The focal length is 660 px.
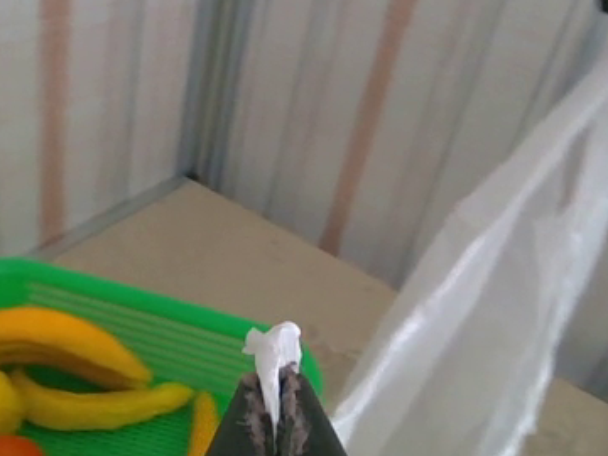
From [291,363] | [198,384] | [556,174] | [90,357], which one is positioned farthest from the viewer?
[198,384]

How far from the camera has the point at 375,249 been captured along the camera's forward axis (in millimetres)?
996

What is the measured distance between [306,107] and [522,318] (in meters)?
0.710

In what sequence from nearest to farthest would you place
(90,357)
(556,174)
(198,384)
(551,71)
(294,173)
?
(556,174)
(90,357)
(198,384)
(551,71)
(294,173)

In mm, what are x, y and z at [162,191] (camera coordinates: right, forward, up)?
(-222, 1024, 58)

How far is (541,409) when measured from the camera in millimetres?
812

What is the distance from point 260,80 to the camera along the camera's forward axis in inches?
38.34

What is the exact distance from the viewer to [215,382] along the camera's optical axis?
27.12 inches

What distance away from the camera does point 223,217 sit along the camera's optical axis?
98.8 centimetres

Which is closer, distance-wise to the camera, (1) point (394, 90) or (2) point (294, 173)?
(1) point (394, 90)

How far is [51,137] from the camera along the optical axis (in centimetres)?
78.5

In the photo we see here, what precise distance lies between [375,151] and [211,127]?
27.6 cm

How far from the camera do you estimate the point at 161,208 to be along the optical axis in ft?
3.199

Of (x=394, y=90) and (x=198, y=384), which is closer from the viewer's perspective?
(x=198, y=384)

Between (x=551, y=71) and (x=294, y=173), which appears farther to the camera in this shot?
(x=294, y=173)

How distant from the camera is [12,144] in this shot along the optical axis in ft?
2.410

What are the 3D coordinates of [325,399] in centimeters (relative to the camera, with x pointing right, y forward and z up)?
(2.2, 74.0, -18.6)

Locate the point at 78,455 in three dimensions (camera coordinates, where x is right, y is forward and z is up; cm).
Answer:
(-20.8, 60.9, -20.9)

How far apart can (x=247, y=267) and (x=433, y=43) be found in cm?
38.2

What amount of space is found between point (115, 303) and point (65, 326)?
0.074m

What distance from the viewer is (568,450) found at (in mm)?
770

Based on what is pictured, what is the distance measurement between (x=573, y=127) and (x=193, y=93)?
0.784 metres

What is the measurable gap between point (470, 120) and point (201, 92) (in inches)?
16.08
